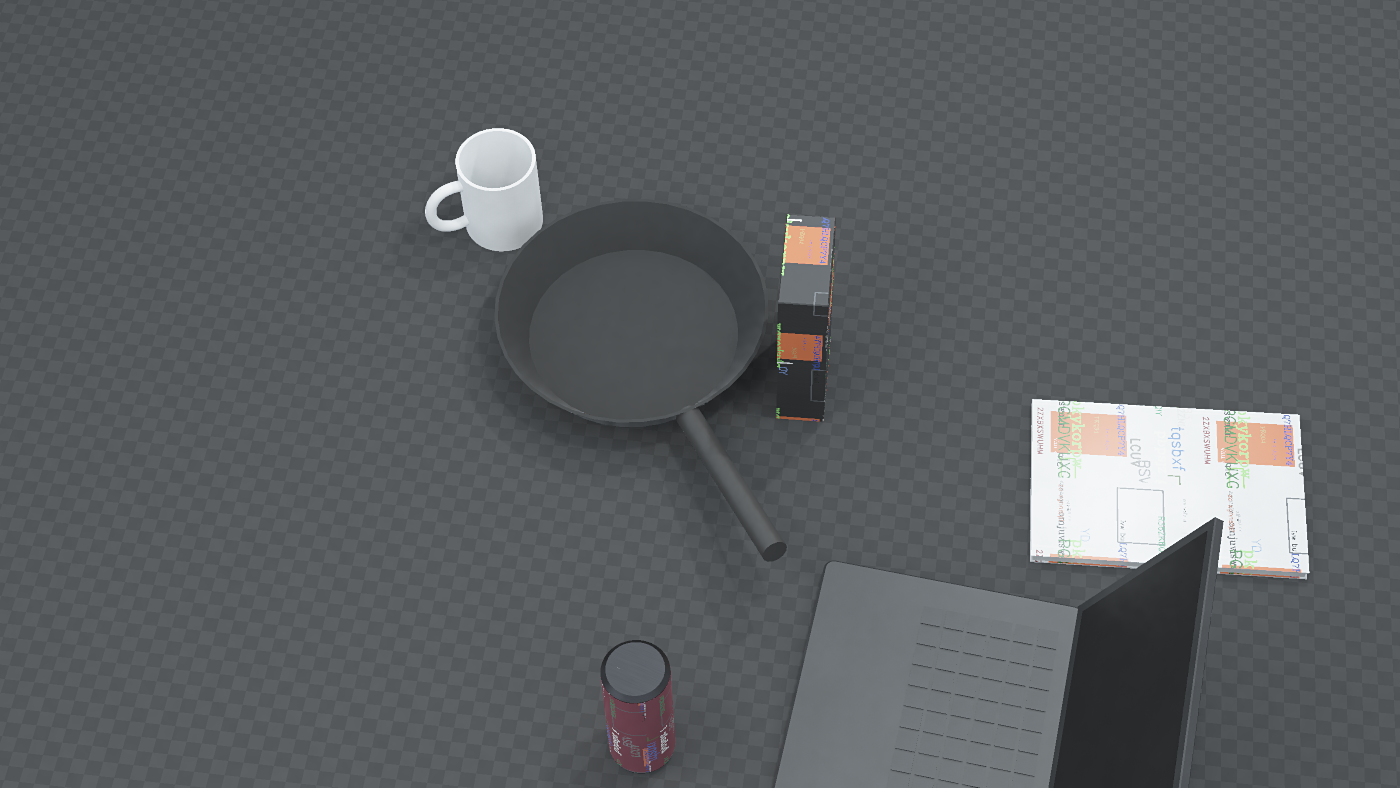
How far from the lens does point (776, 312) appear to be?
7.038ft

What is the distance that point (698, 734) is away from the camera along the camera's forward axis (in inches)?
75.58

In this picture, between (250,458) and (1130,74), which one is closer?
(250,458)

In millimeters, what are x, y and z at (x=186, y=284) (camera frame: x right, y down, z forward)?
(-466, -99, 2175)

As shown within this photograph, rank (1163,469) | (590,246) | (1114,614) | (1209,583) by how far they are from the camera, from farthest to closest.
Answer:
(590,246) → (1163,469) → (1114,614) → (1209,583)

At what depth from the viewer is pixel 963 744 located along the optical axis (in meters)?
1.90

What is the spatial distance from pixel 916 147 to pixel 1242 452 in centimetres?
43.3

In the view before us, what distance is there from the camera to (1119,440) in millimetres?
2051

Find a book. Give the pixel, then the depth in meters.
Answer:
[1166,485], 2.025 meters

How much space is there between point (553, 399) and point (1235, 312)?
0.61 meters

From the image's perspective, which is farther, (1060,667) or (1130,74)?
(1130,74)

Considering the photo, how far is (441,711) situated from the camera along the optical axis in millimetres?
1935

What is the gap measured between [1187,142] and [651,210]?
0.51m

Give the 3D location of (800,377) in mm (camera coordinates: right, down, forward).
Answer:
(85, -14, 2025)

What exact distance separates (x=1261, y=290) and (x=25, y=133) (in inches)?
45.70

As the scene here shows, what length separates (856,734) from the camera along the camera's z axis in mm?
1904

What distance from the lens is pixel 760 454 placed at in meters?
2.06

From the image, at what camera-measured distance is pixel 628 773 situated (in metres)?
1.90

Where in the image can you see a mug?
[494, 191]
